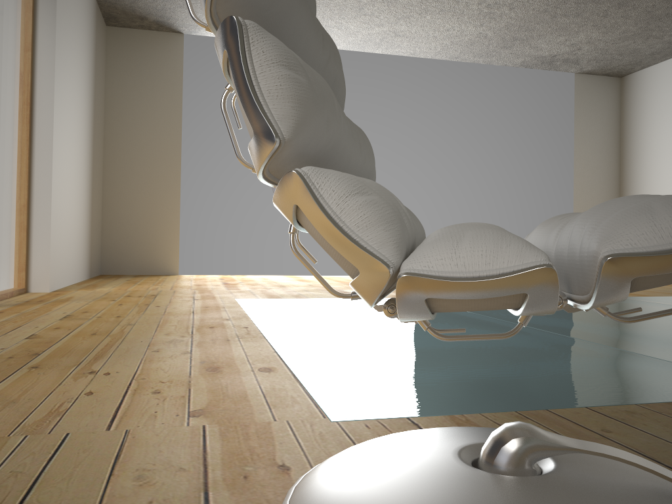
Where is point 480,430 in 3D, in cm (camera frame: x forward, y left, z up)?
(85, -21, -29)

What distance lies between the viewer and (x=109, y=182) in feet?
18.8

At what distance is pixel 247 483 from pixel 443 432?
0.93 ft

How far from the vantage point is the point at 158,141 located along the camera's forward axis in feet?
19.1

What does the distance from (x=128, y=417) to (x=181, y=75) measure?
5.34m

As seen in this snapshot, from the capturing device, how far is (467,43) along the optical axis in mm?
6057

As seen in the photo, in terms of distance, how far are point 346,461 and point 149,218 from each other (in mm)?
5401

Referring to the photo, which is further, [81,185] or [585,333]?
[81,185]

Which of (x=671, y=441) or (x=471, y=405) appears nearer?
(x=671, y=441)

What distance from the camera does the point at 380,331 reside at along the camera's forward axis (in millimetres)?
2217

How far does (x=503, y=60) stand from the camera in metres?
6.57

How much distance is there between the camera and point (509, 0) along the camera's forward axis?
500 centimetres

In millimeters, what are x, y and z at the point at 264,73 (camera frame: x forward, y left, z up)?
(497, 61, 138)

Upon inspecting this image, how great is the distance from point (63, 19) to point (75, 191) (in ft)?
4.03

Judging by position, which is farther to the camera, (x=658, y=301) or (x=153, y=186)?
(x=153, y=186)

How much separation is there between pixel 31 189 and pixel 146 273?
7.43 ft

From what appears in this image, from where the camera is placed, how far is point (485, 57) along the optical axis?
6.48 metres

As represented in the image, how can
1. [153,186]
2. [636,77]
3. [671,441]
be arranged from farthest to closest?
1. [636,77]
2. [153,186]
3. [671,441]

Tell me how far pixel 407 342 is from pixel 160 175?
4457 millimetres

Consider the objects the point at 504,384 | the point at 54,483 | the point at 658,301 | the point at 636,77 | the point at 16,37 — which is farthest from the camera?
the point at 636,77

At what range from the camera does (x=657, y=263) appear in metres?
0.43

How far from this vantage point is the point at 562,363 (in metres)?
1.65

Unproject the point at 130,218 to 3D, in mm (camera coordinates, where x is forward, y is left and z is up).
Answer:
(5758, 2036, 155)
